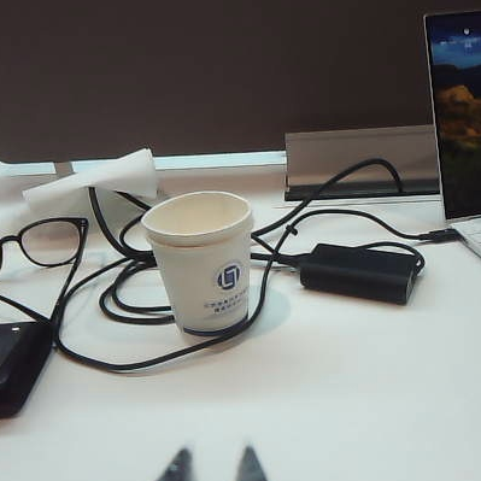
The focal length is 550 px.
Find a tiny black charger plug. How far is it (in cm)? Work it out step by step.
Pixel: (367, 273)
Edges: (299, 262), (413, 280)
Size in pixels = sqrt((413 - 299)**2 + (280 - 262)**2) = 115 px
Physical size ~ 9.4 cm
Depth = focal length * physical size / size in pixels = 550 * 9.4 / 115 = 45.0 cm
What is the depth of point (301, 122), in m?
0.72
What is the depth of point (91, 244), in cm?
56.4
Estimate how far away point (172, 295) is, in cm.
38.4
